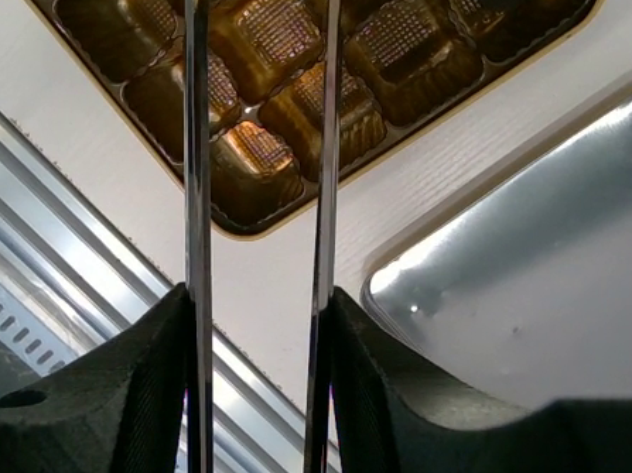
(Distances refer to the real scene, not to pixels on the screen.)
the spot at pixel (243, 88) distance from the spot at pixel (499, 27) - 109 mm
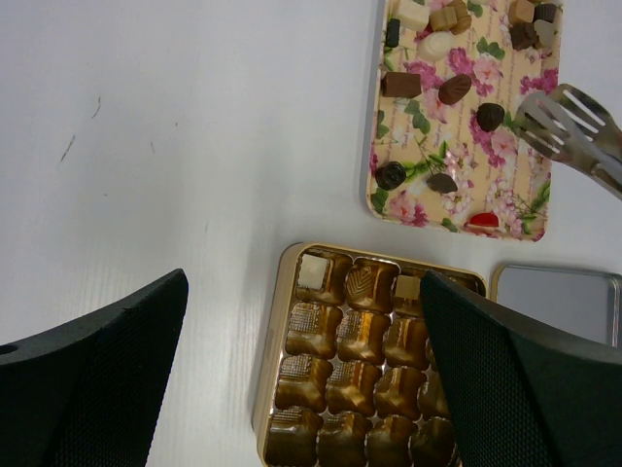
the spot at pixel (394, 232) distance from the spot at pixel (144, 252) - 229 mm
